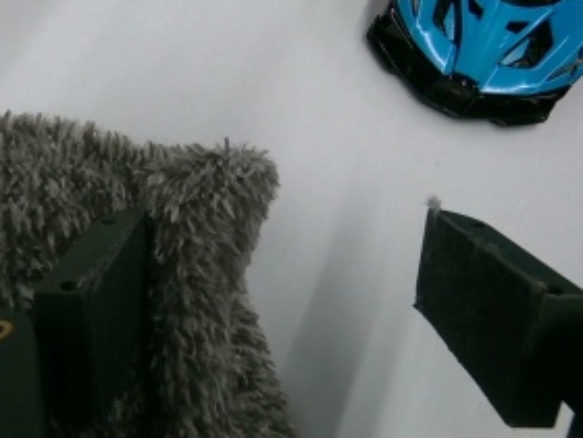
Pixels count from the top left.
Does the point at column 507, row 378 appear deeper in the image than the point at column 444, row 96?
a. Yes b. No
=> b
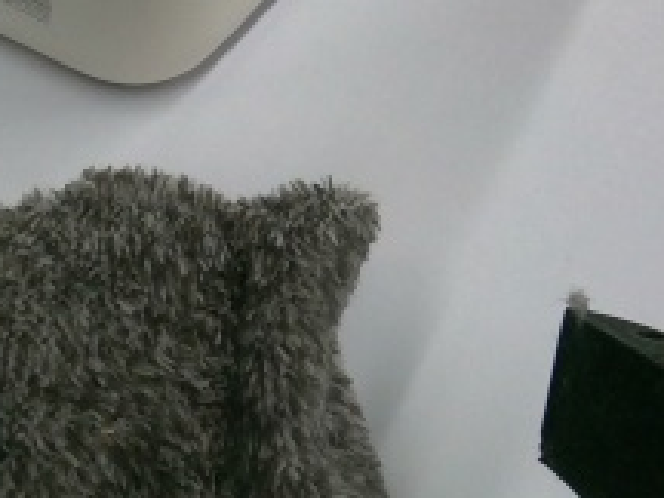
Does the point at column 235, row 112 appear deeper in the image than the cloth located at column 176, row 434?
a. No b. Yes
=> b
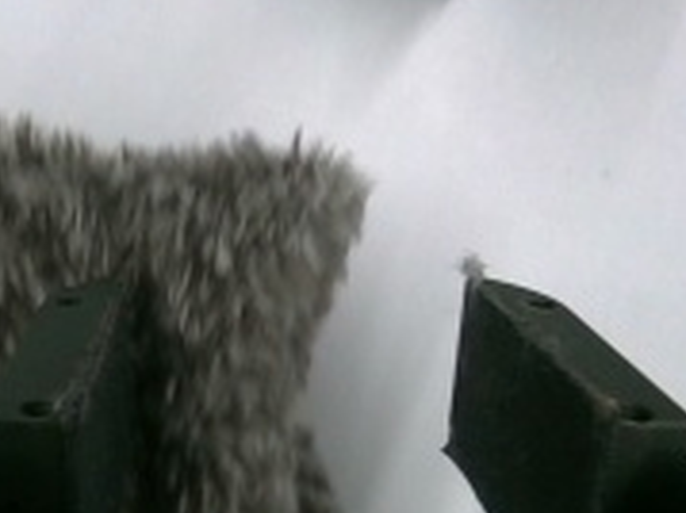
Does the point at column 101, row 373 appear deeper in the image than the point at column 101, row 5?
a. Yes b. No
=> b
